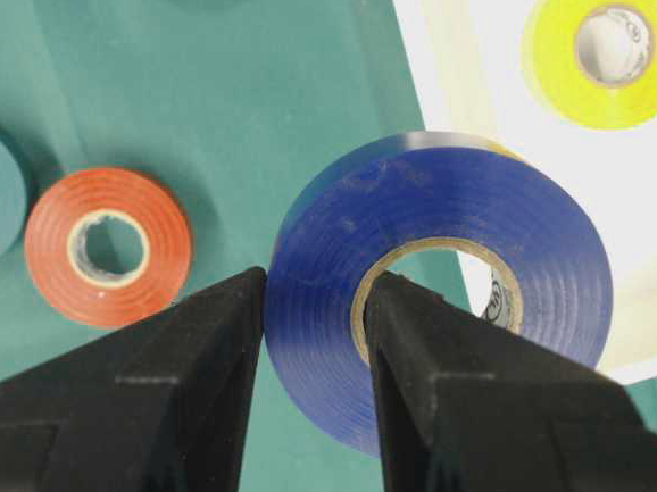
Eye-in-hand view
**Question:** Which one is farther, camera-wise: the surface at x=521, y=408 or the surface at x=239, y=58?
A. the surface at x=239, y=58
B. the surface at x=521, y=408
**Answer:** A

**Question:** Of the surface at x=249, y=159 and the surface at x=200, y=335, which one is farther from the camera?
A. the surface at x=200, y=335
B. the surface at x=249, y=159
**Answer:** B

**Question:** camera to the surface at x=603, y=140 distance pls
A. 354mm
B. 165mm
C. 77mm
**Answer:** A

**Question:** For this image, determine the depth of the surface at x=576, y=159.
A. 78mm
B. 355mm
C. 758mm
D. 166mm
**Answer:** B

